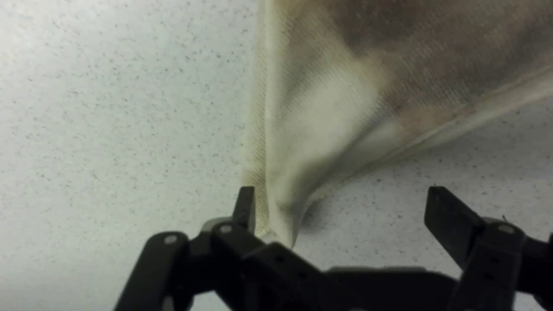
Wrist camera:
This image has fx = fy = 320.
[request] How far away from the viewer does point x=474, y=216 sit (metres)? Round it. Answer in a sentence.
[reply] From the viewpoint of this photo, point x=474, y=216 is 0.13 metres away.
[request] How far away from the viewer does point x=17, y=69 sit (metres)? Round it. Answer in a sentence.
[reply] From the viewpoint of this photo, point x=17, y=69 is 0.22 metres away.
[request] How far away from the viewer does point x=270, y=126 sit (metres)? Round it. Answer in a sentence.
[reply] From the viewpoint of this photo, point x=270, y=126 is 0.19 metres away.
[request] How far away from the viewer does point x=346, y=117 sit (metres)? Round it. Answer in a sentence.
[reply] From the viewpoint of this photo, point x=346, y=117 is 0.17 metres away.
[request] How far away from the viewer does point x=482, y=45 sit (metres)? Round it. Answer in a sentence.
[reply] From the viewpoint of this photo, point x=482, y=45 is 0.15 metres away.
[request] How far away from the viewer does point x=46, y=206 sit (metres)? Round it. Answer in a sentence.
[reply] From the viewpoint of this photo, point x=46, y=206 is 0.28 metres away.
